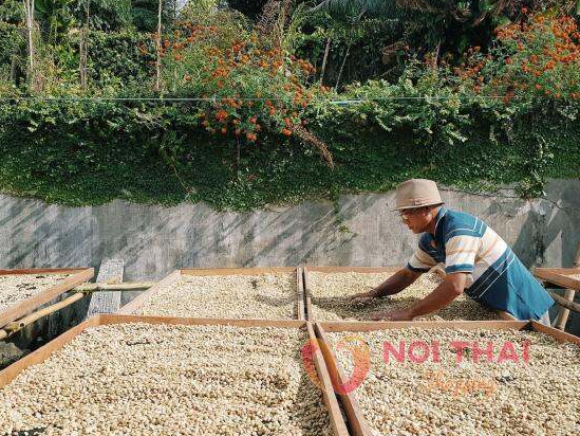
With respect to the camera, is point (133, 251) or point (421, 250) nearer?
point (421, 250)

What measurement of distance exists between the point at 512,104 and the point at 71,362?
531 cm

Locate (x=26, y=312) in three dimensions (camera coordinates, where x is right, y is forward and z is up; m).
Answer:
(-1.62, 3.09, -0.58)

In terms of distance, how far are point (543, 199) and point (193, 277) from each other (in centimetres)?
406

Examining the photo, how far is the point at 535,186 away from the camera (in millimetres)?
5862

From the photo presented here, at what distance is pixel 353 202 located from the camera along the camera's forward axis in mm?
5942

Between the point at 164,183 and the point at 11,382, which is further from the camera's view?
the point at 164,183

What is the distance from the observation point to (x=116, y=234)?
589 cm

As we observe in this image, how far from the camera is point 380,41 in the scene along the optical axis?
10.6 metres

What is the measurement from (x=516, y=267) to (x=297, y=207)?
331 centimetres

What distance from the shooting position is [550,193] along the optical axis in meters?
5.87

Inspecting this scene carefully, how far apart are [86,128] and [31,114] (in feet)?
2.14

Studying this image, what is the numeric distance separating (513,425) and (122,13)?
44.9ft

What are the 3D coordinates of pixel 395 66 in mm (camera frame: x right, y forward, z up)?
(2142, 10498, 3086)

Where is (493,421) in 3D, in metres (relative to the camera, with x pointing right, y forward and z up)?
(0.61, 1.56, -0.61)

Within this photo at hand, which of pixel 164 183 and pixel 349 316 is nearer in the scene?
pixel 349 316

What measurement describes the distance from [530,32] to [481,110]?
139 centimetres

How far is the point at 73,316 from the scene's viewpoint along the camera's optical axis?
5.97 meters

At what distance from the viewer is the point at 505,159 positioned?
5.89 m

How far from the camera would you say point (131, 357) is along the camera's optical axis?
2.18 metres

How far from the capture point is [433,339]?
2.41 m

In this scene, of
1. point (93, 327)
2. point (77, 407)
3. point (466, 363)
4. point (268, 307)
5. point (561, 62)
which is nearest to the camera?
point (77, 407)

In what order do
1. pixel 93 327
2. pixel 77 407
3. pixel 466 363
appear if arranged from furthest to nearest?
pixel 93 327 → pixel 466 363 → pixel 77 407
